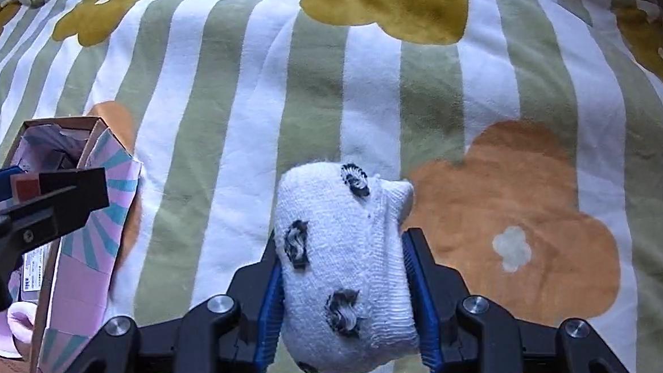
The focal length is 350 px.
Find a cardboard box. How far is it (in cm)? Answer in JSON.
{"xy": [74, 271], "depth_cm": 25.9}
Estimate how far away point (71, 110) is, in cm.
43.5
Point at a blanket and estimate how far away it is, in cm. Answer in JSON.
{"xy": [238, 49], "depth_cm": 44.2}
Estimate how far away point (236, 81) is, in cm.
43.6
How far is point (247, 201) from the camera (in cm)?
37.2
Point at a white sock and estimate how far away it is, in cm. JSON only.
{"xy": [349, 317], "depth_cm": 8.2}
